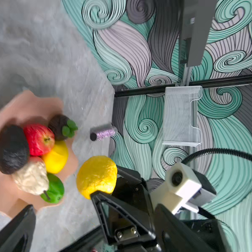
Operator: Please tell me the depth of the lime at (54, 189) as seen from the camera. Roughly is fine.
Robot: 27 cm
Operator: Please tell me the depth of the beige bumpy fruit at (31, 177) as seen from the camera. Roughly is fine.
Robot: 23 cm
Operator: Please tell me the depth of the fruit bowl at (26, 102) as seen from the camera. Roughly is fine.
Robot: 25 cm
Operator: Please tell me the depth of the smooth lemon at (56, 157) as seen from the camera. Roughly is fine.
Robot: 30 cm
